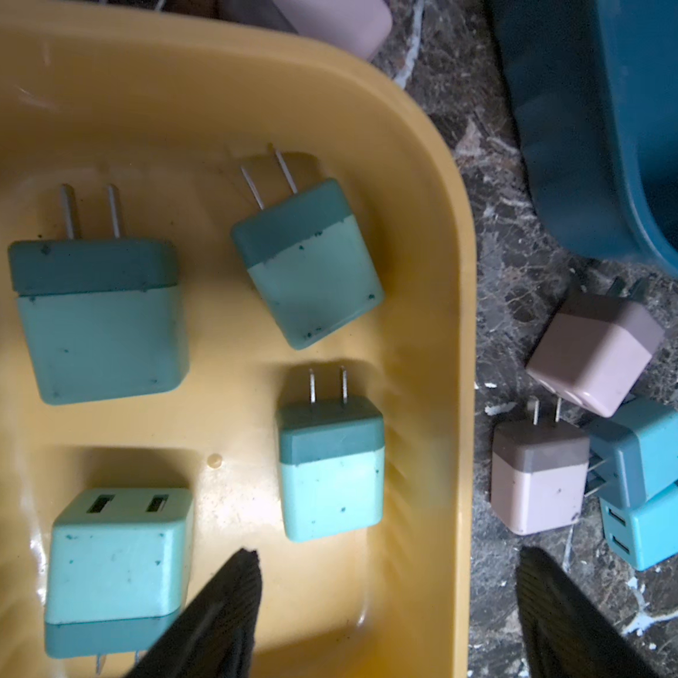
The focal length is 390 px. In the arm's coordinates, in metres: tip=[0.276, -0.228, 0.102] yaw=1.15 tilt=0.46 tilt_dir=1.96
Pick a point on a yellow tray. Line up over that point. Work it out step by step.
Yellow tray: pixel (451, 244)
Where the gripper would land: (336, 464)
Offset right in the picture ≈ 0.028 m
Offset up in the picture ≈ 0.074 m
Picture right, in the arm's axes = (cos(yaw), sin(yaw)) = (cos(1.15), sin(1.15)) = (0.408, 0.913)
Picture up, in the arm's axes = (-sin(yaw), cos(yaw)) = (-0.913, 0.408)
Move = offset right × picture right + offset up × picture up = 0.028 × (0.408, 0.913) + 0.074 × (-0.913, 0.408) = (-0.056, 0.056) m
Goal = tip + move = (0.276, -0.228) + (-0.056, 0.056) = (0.220, -0.172) m
Distance to move = √((-0.056)² + 0.056²) = 0.079 m
Lined up before moving (within 0.02 m)? 0.079 ≥ 0.02, so no
